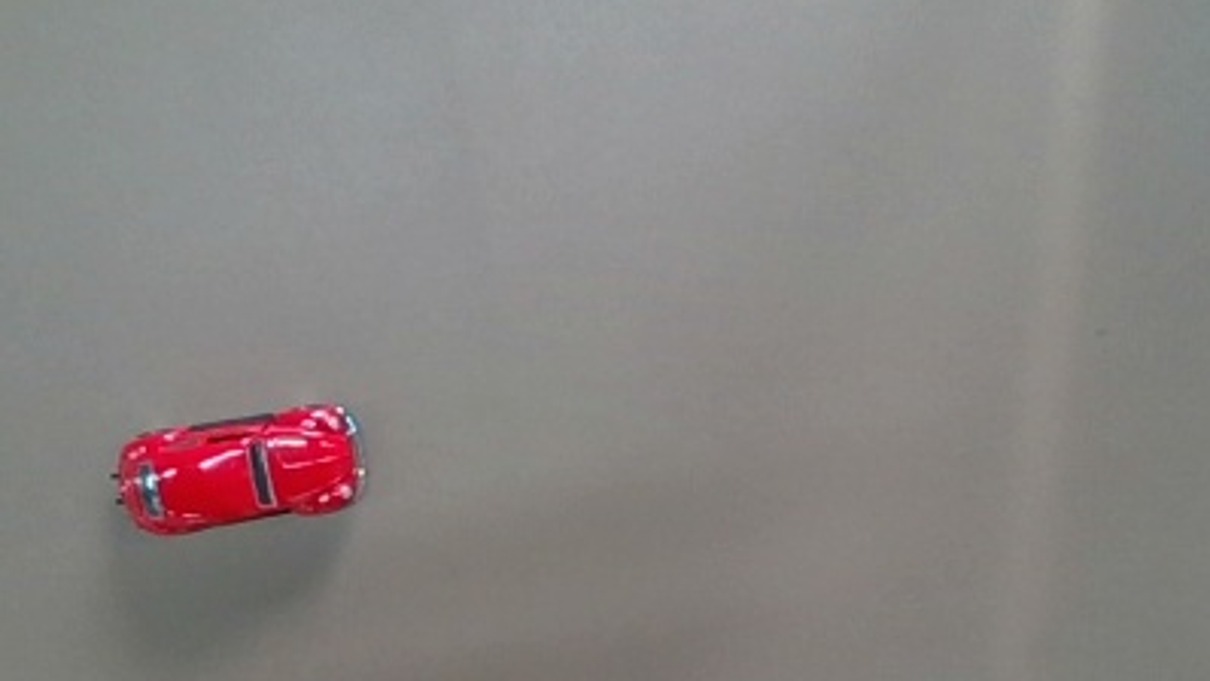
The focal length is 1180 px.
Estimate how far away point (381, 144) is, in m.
0.524
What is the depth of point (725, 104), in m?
0.524
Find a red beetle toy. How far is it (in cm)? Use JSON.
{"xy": [238, 469], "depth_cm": 50.6}
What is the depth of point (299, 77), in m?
0.517
